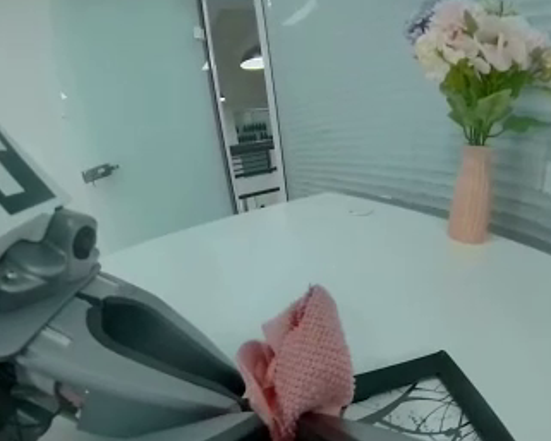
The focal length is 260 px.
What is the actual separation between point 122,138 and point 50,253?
65.89 inches

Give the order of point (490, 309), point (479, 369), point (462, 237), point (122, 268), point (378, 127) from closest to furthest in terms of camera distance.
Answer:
1. point (479, 369)
2. point (490, 309)
3. point (462, 237)
4. point (122, 268)
5. point (378, 127)

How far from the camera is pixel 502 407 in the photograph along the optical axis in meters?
0.10

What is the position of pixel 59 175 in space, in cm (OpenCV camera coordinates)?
(-128.6, -33.1, 134.3)

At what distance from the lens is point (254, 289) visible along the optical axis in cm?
27.3

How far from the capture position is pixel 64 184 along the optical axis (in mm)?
1362

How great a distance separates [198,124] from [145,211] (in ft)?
2.12

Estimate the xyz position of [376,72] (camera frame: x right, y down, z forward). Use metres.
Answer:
(0.201, -0.310, 0.502)

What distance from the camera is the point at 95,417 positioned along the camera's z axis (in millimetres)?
74

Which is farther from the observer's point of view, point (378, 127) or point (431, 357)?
point (378, 127)

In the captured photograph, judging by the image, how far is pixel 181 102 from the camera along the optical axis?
1.59 metres

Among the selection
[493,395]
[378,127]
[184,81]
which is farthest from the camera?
[184,81]

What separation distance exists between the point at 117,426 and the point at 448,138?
534mm

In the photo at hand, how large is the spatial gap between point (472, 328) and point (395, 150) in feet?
1.39

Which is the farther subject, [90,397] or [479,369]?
[479,369]

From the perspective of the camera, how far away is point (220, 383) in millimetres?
126

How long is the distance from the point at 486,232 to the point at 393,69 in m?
0.35

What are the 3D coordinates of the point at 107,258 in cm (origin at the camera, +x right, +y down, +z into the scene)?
(-33.7, 6.2, 46.7)

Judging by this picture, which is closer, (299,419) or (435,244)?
(299,419)

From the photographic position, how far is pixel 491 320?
16.6 centimetres

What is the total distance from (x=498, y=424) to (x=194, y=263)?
373mm

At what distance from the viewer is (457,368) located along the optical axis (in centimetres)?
12.0

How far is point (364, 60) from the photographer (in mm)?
521
